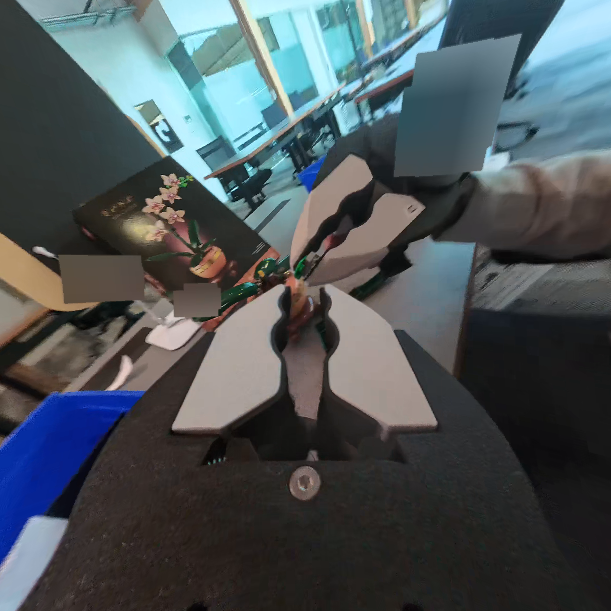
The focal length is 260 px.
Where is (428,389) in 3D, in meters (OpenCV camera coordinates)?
(0.035, 0.024, 0.072)

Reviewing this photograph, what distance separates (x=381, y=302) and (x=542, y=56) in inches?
188.11

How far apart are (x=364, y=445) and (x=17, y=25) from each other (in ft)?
2.450

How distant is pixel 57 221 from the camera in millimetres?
394

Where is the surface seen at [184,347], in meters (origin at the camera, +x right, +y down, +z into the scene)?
(-0.228, 0.079, 0.482)

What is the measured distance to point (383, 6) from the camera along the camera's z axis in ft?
16.276

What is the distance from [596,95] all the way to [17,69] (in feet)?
10.475

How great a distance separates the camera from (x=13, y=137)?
0.378m

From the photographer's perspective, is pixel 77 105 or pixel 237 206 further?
pixel 237 206

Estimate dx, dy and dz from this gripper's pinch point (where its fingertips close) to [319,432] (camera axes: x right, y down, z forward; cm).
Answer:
(1.3, 13.0, 10.0)

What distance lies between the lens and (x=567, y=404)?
0.268 meters

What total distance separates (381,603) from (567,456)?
0.337m

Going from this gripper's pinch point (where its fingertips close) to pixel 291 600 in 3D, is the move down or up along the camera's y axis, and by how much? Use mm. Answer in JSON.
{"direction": "down", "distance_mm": 52}

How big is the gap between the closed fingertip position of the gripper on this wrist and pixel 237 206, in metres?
4.944

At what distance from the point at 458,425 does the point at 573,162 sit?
300 mm

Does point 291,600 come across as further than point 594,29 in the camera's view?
No

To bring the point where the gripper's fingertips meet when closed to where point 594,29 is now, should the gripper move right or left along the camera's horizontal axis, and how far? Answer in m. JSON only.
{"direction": "right", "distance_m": 3.200}

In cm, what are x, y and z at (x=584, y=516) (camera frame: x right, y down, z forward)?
(23.9, 18.1, 22.0)

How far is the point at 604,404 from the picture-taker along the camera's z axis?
25.4cm

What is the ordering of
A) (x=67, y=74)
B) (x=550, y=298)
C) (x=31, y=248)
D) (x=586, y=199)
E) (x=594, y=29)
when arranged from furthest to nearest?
1. (x=594, y=29)
2. (x=550, y=298)
3. (x=67, y=74)
4. (x=31, y=248)
5. (x=586, y=199)

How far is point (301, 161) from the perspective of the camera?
3.453m

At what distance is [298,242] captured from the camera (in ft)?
0.530

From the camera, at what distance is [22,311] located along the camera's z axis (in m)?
1.619

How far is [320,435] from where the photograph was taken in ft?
0.789

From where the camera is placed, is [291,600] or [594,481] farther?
[594,481]

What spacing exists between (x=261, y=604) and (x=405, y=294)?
318 mm

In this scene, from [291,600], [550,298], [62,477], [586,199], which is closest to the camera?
[291,600]
